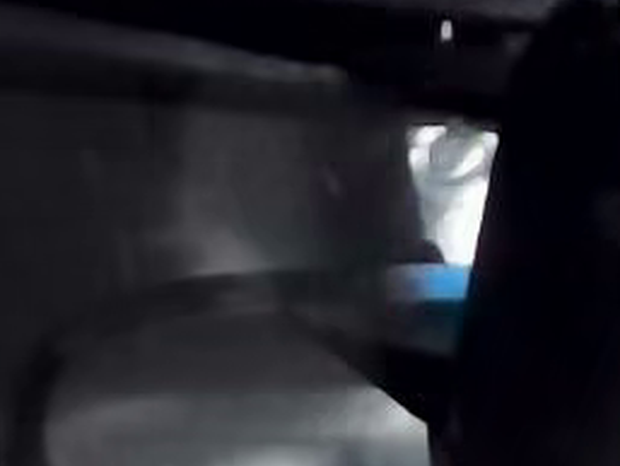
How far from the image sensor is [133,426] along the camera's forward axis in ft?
0.297

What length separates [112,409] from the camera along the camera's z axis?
0.293ft

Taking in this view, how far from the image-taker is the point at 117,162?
0.273 ft

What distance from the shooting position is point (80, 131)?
0.269 feet

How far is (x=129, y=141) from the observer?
8.3 cm

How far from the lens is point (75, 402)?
0.089 meters

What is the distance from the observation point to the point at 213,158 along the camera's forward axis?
0.084m
